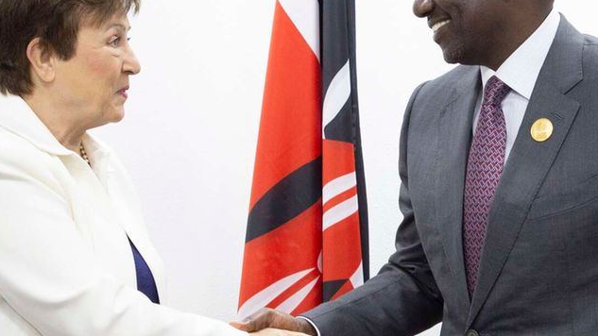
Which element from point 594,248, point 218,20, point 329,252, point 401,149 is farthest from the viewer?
point 218,20

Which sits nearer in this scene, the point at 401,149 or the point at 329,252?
the point at 401,149

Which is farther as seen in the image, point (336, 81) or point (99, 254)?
point (336, 81)

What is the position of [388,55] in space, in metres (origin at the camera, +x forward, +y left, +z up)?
(3.47, -0.31, 0.39)

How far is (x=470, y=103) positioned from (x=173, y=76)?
161 centimetres

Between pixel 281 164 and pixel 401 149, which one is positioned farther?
pixel 281 164

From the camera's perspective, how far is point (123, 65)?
2045 mm

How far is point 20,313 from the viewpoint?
1.80m

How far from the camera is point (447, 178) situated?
191cm

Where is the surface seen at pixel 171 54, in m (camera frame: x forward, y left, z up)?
(3.39, 0.43, 0.39)

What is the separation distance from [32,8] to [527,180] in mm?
987

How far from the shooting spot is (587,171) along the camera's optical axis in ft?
5.60

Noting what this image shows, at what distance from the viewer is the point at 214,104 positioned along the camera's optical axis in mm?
3446

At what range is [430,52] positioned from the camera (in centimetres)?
343

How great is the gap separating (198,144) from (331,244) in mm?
766

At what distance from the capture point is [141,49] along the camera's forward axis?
3.38 metres

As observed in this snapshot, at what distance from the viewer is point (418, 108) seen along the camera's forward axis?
2155mm

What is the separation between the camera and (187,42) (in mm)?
3402

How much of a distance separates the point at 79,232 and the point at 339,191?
42.9 inches

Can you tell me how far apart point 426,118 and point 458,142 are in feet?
0.57

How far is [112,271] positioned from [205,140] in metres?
1.52

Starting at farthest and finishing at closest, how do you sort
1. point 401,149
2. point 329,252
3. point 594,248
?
point 329,252 → point 401,149 → point 594,248

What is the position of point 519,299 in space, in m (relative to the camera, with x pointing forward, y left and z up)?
(1.77, -0.39, -0.23)
